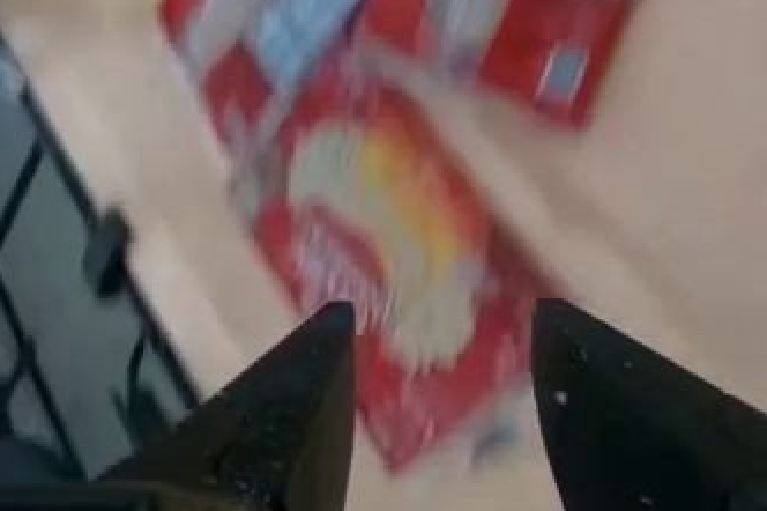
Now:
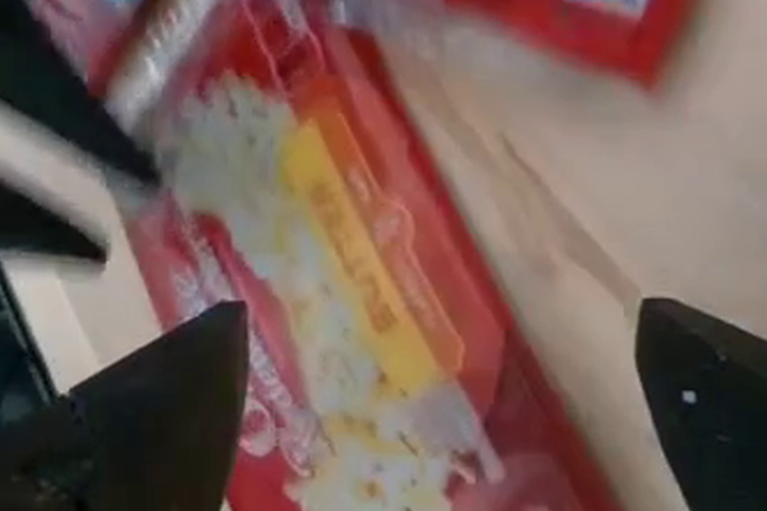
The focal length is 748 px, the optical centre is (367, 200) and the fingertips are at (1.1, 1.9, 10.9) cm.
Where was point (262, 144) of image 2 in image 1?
[355, 156]
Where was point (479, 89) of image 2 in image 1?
[493, 120]
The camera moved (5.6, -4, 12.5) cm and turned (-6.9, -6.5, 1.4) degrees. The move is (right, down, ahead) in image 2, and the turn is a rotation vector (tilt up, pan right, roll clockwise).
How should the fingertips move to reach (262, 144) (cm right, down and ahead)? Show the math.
In image 1: (355, 156)
Lens distortion: small
Without the rotation = (355, 156) rotated by (6.9, 6.5, -1.4) degrees = (438, 63)
Shift in x = 438 - 262 = 176 px
Pixels from centre = 438 - 367 = 71 px
Depth = (focal length * move right - pixels from centre * move ahead) / shift = (748 * 5.6 - 71 * 12.5) / 176 = (4188.8 - 887.5) / 176 = 3301.3 / 176 = 18.8 cm
Right of the camera = (x - centre x) * depth / focal length = (262 - 367) * 18.8 / 748 = -2.6 cm
Down from the camera = (y - centre y) * depth / focal length = (144 - 200) * 18.8 / 748 = -1.4 cm
Offset = (right, down, depth) - fingertips = (-2.6, -1.4, 18.8) - (1.1, 1.9, 10.9) = (-3.7, -3.3, 7.9) cm
Would closing now pinch that exact spot? no
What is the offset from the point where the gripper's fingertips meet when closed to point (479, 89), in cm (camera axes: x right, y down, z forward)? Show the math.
In image 1: (493, 120)
Lens distortion: small
Without the rotation = (493, 120) rotated by (6.9, 6.5, -1.4) degrees = (583, 19)
Shift in x = 583 - 479 = 104 px
Pixels from centre = 583 - 367 = 216 px
Depth = (focal length * move right - pixels from centre * move ahead) / shift = (748 * 5.6 - 216 * 12.5) / 104 = (4188.8 - 2700) / 104 = 1488.8 / 104 = 14.3 cm
Right of the camera = (x - centre x) * depth / focal length = (479 - 367) * 14.3 / 748 = 2.1 cm
Down from the camera = (y - centre y) * depth / focal length = (89 - 200) * 14.3 / 748 = -2.1 cm
Offset = (right, down, depth) - fingertips = (2.1, -2.1, 14.3) - (1.1, 1.9, 10.9) = (1.0, -4.0, 3.4) cm
Would closing now pinch that exact spot? no
